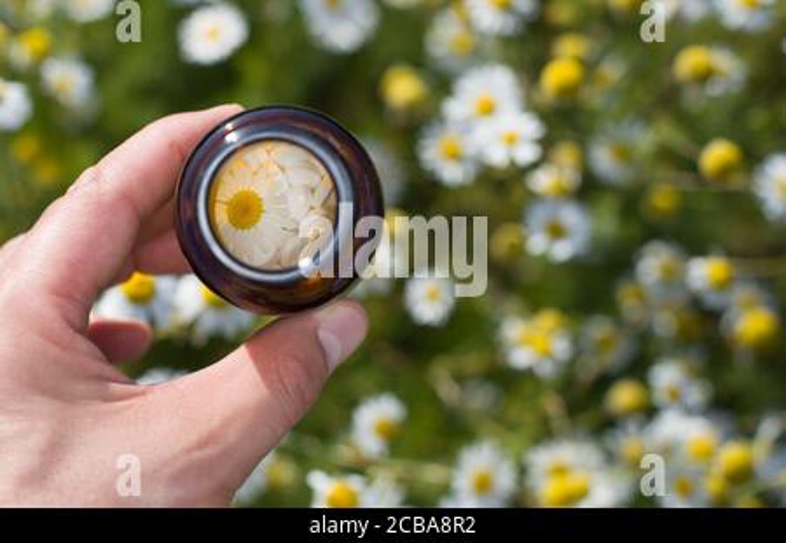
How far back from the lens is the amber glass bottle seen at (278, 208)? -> 363 millimeters.
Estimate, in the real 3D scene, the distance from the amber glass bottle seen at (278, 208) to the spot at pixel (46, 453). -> 72 millimeters.
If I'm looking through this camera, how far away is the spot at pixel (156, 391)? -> 368 millimeters.
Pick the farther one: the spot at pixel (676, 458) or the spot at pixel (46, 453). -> The spot at pixel (676, 458).
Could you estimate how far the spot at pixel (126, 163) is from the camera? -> 393 millimeters.
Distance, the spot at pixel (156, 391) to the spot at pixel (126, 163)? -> 59 millimeters.
